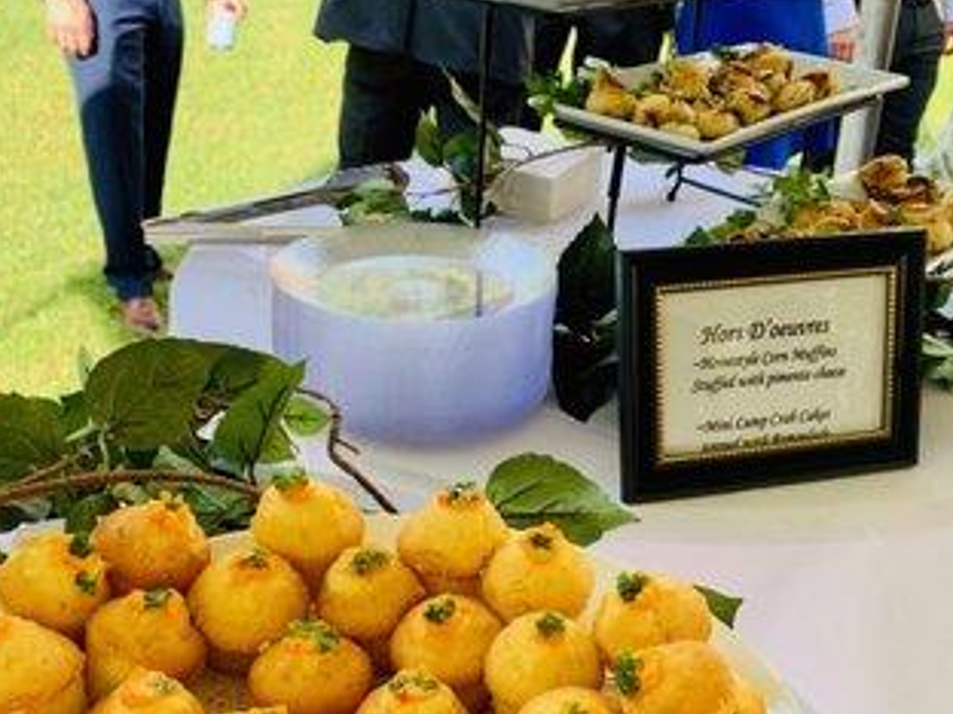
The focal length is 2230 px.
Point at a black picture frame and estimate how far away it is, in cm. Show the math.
Pixel: (765, 276)
Opposite edges: (621, 416), (923, 297)
Apparent size = sqrt((923 - 621)^2 + (416 - 297)^2) = 325 px
Physical size ≈ 20.6 cm
Depth = focal length * physical size / apparent size = 2230 * 20.6 / 325 = 141.3 cm
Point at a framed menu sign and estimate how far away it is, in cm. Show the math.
Pixel: (768, 361)
Opposite edges: (621, 407), (920, 312)
Apparent size = sqrt((920 - 621)^2 + (407 - 312)^2) = 314 px
Physical size ≈ 20.0 cm
Depth = focal length * physical size / apparent size = 2230 * 20.0 / 314 = 142.0 cm
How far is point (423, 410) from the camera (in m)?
1.42
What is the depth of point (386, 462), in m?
1.43
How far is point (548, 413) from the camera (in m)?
1.52
